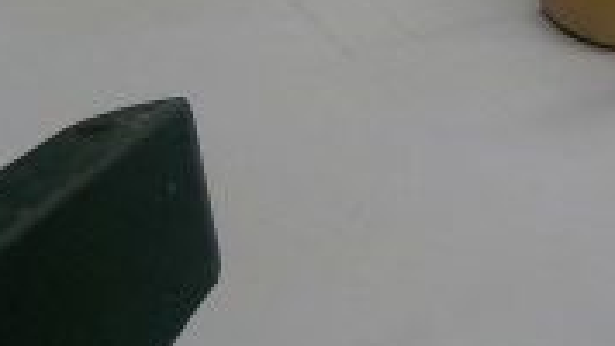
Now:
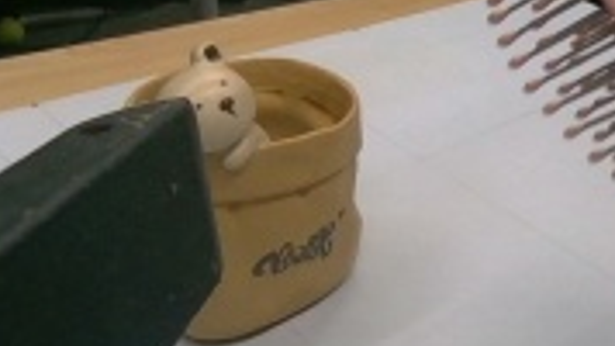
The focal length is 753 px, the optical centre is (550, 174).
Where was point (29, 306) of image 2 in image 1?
on the gripper
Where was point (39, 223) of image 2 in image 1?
on the gripper
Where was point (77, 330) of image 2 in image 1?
on the gripper
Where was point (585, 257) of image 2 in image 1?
out of view
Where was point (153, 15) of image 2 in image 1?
out of view
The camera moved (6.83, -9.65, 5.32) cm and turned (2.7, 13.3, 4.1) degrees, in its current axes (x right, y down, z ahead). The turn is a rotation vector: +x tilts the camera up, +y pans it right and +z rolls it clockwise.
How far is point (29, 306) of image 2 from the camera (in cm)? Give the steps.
In image 1: it moves with the camera, so can't triangulate
Depth by eye ~ 5.8 cm
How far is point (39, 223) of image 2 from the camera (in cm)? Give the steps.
In image 1: it moves with the camera, so can't triangulate
Depth by eye ~ 5.9 cm
